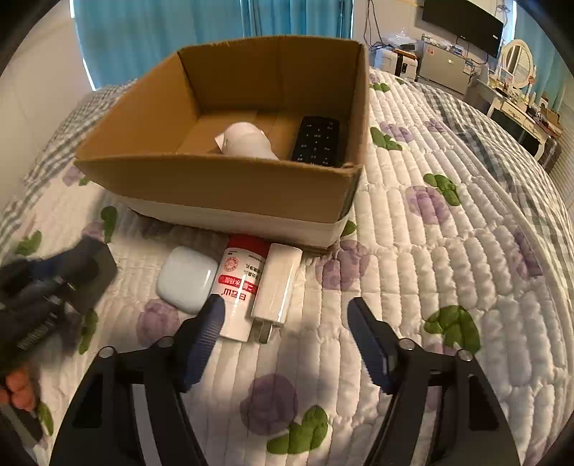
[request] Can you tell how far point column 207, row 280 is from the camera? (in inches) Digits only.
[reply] 6.1
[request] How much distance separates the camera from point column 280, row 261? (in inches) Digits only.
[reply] 5.7
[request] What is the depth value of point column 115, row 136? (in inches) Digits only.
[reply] 5.7
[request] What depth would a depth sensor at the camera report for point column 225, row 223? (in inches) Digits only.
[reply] 5.8
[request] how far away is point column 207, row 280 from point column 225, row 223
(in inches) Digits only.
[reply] 1.8
